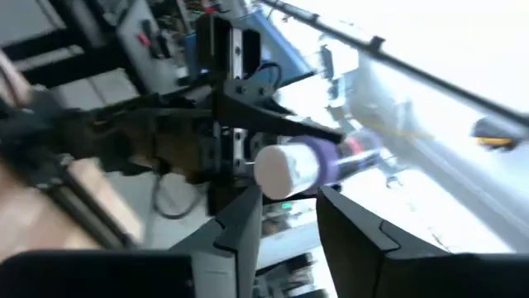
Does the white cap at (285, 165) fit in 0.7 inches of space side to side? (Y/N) N
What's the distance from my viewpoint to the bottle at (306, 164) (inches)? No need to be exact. 6 inches
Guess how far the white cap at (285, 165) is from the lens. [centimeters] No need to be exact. 14 centimeters
